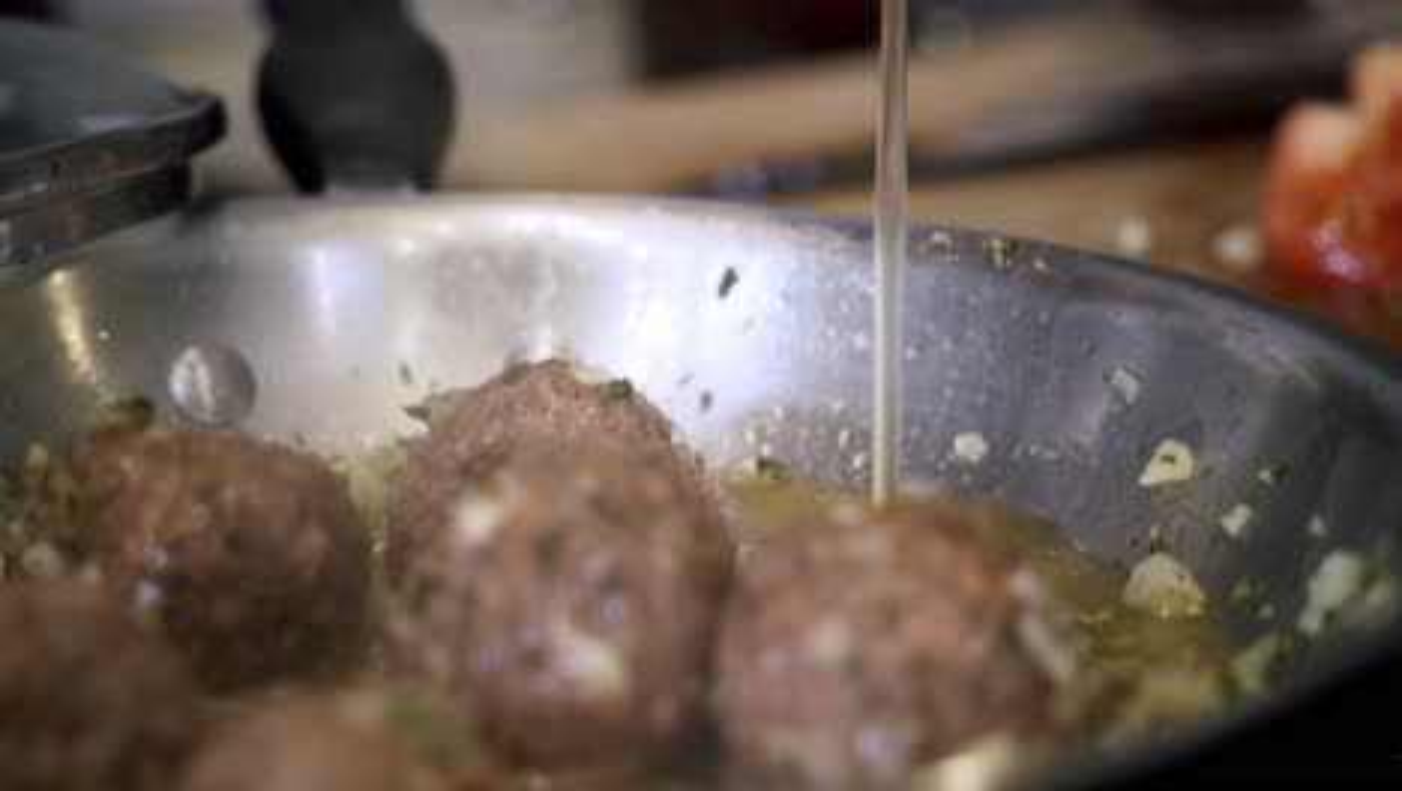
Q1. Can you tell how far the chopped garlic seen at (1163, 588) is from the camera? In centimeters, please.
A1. 45.6

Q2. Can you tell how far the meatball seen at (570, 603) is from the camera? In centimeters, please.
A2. 37.0

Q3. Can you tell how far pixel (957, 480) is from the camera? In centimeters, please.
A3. 49.6

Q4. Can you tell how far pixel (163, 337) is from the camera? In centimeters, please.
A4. 51.6

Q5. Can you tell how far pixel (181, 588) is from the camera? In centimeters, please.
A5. 41.2

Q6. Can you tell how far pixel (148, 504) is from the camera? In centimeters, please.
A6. 41.4

